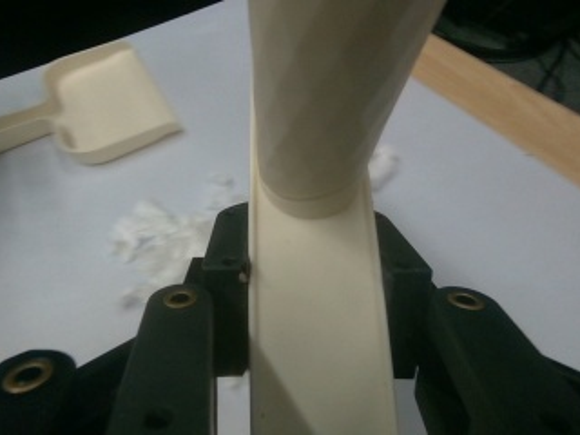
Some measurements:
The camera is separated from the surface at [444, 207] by 12 inches.
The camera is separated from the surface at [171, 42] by 18 inches.
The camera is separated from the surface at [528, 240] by 11 inches.
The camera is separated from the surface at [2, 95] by 16 inches.
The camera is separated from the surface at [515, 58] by 59 inches.
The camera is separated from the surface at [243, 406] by 8 inches.
